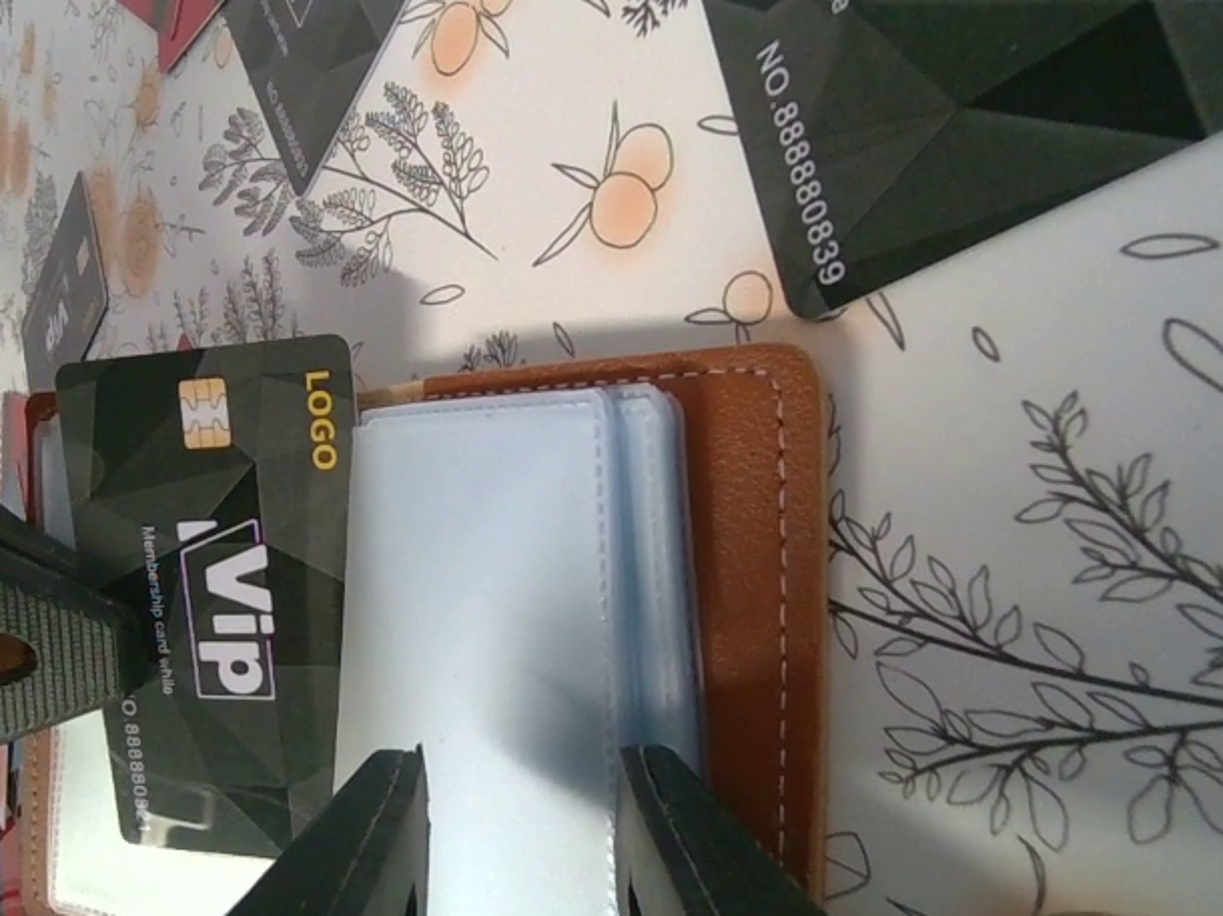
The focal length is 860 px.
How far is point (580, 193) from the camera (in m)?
0.11
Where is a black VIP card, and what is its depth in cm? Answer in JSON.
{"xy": [209, 431], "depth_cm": 13.6}
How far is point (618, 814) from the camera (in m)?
0.09
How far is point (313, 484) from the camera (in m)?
0.13
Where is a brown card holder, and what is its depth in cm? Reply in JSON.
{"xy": [746, 389], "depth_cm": 8.9}
